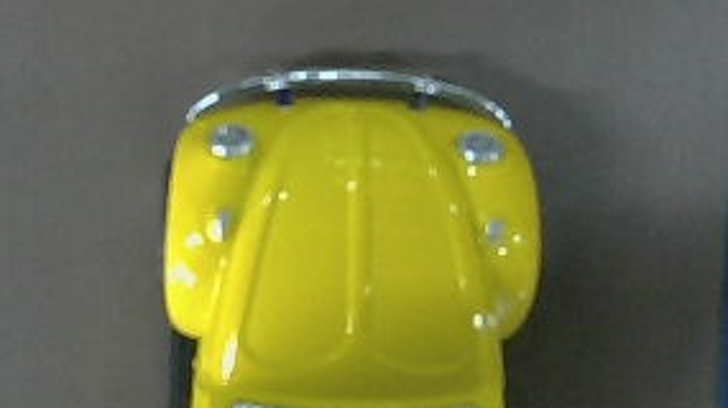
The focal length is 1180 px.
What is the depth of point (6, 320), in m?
0.167
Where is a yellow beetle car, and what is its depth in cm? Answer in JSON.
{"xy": [353, 207], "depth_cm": 14.3}
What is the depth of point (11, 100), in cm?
16.3
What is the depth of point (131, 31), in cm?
16.2
